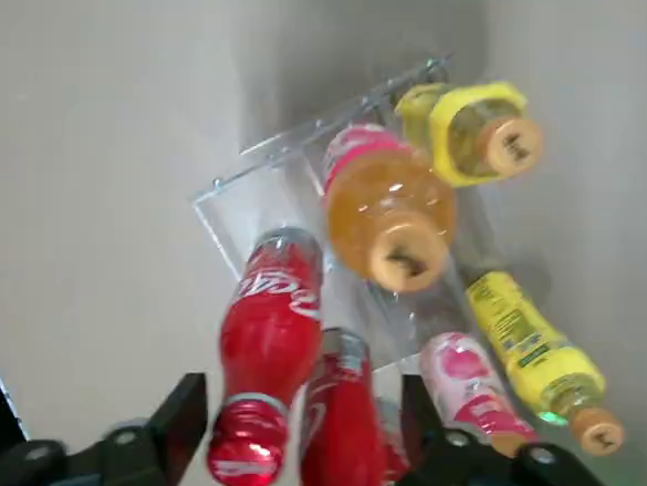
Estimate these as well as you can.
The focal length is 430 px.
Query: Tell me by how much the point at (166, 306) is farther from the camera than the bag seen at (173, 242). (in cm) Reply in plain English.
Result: I can't see the bag here.
Query: Calculate the distance from the point at (581, 484) to the point at (257, 411). (in cm) Reply in plain English.
Result: Approximately 10.4 cm.
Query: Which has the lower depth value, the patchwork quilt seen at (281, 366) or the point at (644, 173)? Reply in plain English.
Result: I can't find the patchwork quilt in this picture.
Query: Find any cola. Give the pixel, then the depth in cm.
Result: (270, 354), 18.4 cm
